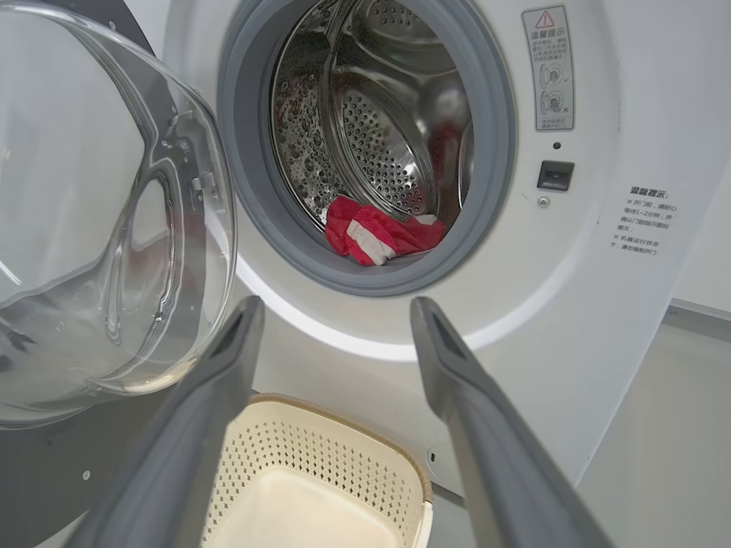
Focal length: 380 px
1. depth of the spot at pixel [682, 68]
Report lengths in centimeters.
21.5 cm from the camera.
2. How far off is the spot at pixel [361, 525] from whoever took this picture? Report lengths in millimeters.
I'd say 487 mm.
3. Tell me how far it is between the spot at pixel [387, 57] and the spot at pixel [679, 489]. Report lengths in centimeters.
Roughly 78.5 cm.
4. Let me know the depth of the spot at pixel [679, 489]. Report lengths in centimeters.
I'd say 55.4 cm.
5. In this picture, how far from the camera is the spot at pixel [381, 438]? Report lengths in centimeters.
Close to 44.8 cm.
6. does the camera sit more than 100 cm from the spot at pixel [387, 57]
Nope
